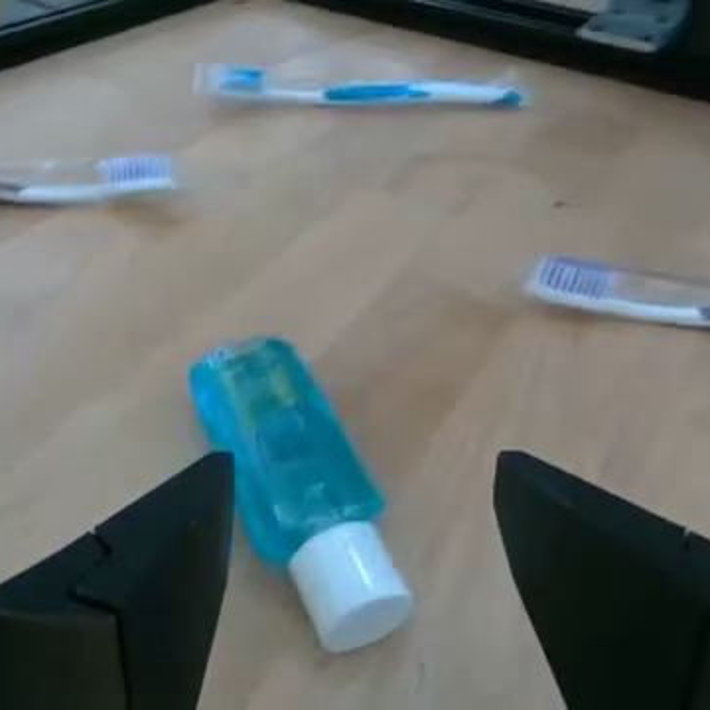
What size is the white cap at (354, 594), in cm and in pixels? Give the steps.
Actual size ≈ 2.7 cm
Edge pixels: (322, 531), (377, 640)
Size in the image = √((377 - 322)² + (640 - 531)²) = 122 px
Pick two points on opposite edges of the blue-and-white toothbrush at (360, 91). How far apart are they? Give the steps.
Actual size ≈ 20.0 cm
Edge pixels: (196, 80), (524, 103)
Size in the image = √((524 - 196)² + (103 - 80)²) = 329 px
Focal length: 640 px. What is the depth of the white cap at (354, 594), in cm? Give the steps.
Depth = focal length · actual size / size in the image = 640 · 2.7 / 122 = 14.2 cm
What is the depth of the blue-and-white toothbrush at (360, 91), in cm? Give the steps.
Depth = focal length · actual size / size in the image = 640 · 20.0 / 329 = 38.9 cm
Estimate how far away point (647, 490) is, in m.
0.182
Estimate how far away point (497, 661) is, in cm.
14.6
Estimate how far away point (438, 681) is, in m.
0.142
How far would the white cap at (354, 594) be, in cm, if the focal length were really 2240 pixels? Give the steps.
Depth = focal length · actual size / size in the image = 2240 · 2.7 / 122 = 49.6 cm
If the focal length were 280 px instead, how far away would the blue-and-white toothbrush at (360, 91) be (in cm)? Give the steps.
Depth = focal length · actual size / size in the image = 280 · 20.0 / 329 = 17.0 cm
